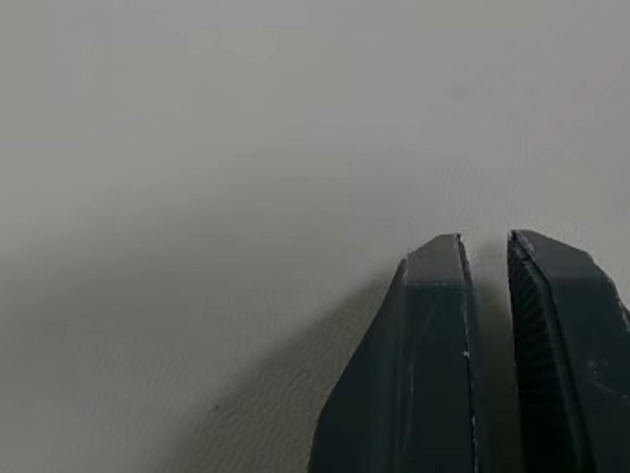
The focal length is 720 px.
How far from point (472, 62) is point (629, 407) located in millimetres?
85

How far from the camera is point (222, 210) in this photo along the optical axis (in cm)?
11.4

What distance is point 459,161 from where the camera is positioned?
4.55 inches

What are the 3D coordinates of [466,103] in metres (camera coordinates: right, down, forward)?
(0.027, -0.024, 0.124)

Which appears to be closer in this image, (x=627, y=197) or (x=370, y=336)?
(x=370, y=336)

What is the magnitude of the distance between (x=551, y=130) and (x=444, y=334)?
63mm

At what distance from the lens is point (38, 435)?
0.313 feet

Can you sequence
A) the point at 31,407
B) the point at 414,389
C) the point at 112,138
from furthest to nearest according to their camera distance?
the point at 112,138 > the point at 31,407 > the point at 414,389

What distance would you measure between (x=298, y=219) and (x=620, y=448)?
0.06 meters

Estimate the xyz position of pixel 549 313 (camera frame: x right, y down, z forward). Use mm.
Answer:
(24, 8, 71)

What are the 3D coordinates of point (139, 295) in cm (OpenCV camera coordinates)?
(-2.4, 0.8, 10.6)

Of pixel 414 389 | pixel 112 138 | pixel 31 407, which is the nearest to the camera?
pixel 414 389

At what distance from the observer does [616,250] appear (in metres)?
0.10

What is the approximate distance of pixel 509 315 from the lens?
0.306 feet

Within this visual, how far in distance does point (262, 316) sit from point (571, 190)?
2.05 inches

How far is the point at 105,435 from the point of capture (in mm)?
94

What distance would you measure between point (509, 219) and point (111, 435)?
63 millimetres

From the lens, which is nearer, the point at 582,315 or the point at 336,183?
the point at 582,315

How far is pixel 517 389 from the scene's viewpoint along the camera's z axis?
83mm

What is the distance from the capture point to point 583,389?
0.207 feet

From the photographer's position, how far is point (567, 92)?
12.3cm

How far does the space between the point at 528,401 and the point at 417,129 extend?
0.06 m
